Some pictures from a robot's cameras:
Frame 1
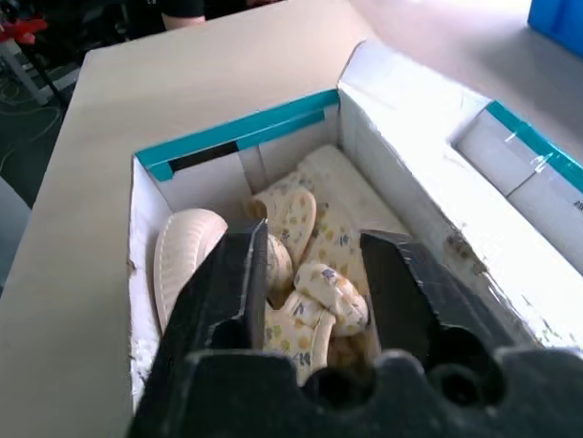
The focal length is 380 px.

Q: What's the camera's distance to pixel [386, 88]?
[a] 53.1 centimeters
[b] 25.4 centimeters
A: b
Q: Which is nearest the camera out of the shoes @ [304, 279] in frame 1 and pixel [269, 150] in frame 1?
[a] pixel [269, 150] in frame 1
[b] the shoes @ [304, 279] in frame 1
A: b
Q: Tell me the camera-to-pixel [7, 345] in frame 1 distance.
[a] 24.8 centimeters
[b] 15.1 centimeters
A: a
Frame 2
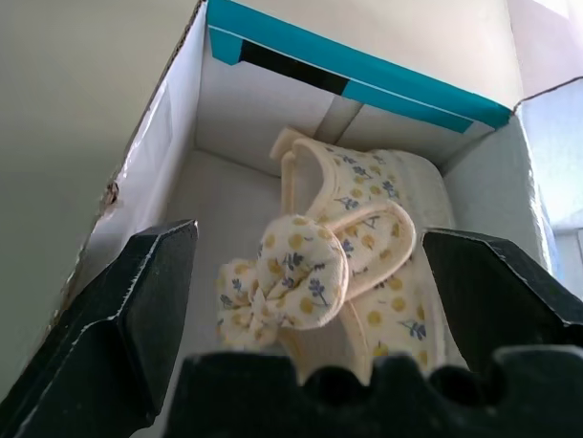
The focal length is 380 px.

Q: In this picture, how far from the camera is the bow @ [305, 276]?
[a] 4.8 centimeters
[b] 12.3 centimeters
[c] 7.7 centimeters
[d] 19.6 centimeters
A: b
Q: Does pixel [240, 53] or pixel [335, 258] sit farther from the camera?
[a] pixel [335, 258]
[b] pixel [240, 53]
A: b
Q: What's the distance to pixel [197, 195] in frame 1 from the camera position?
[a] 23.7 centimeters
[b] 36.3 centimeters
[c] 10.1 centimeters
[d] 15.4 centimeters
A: a
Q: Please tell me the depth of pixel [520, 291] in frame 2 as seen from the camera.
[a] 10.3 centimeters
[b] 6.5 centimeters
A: b
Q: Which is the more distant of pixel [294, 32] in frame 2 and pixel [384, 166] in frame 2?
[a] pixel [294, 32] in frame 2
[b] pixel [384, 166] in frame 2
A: b
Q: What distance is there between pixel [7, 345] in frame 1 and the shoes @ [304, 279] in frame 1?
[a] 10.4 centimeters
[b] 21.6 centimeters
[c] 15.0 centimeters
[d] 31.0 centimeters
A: b
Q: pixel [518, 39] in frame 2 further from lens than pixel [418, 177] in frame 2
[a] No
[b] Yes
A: b
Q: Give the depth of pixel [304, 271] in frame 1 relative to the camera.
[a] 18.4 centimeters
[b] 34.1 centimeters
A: a
